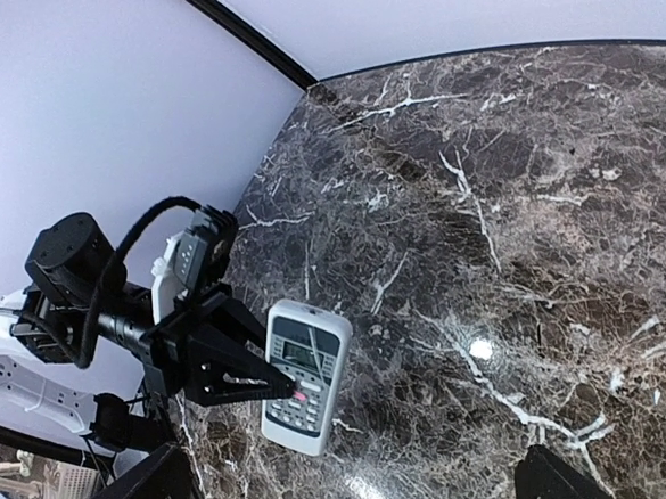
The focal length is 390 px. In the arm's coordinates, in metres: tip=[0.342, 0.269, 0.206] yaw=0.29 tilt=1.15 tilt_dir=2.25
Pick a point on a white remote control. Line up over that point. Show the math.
White remote control: at (307, 341)
Where the gripper would land: (544, 468)
Error right in the picture: about -0.098 m
Error up in the picture: about 0.087 m
Picture right, in the arm's axes = (cos(yaw), sin(yaw)) = (cos(0.29), sin(0.29)) = (0.958, 0.286)
Picture up, in the arm's axes = (-sin(yaw), cos(yaw)) = (-0.286, 0.958)
Move = error right * picture right + error up * picture up = -0.098 * (0.958, 0.286) + 0.087 * (-0.286, 0.958) = (-0.119, 0.055) m
Target = tip + move = (0.342, 0.269) + (-0.119, 0.055) = (0.223, 0.324) m
Length of the move = sqrt((-0.119)^2 + 0.055^2) = 0.131 m
Already lined up (within 0.02 m)? 0.131 >= 0.02, so no
